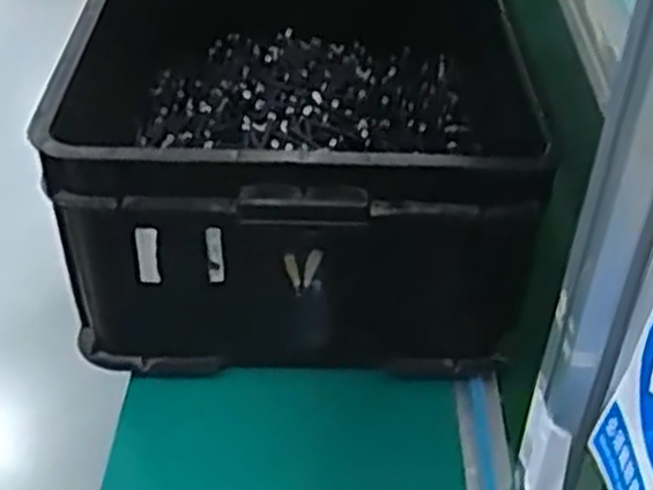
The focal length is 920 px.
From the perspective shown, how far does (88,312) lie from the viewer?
0.863 m

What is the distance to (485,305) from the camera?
818 millimetres

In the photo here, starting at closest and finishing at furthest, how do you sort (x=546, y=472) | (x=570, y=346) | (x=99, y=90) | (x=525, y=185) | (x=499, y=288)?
(x=570, y=346) < (x=546, y=472) < (x=525, y=185) < (x=499, y=288) < (x=99, y=90)

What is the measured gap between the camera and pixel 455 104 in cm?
120.8

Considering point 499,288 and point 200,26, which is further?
point 200,26

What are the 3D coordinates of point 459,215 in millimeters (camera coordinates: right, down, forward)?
(109, -24, 746)

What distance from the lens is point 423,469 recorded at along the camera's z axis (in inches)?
32.49

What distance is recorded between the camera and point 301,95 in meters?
1.086

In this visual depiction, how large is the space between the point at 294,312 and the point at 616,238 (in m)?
0.469

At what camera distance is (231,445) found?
85.0 centimetres

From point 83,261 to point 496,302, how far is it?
1.199 ft

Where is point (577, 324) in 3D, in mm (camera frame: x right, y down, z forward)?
(123, 39, 443)

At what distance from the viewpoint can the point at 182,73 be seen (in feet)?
4.173

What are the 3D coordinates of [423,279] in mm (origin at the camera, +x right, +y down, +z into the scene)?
(86, 30, 811)

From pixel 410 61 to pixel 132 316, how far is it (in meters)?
0.625

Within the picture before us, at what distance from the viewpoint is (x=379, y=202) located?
2.463 ft

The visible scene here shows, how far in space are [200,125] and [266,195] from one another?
39.5 cm

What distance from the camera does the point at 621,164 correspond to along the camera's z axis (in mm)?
397

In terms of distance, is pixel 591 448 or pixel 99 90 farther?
pixel 99 90

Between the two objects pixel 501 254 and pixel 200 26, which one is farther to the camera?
pixel 200 26

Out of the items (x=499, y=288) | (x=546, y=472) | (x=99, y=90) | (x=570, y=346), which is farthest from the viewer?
(x=99, y=90)

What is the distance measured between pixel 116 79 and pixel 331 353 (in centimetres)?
56.6

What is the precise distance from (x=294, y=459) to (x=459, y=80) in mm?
628
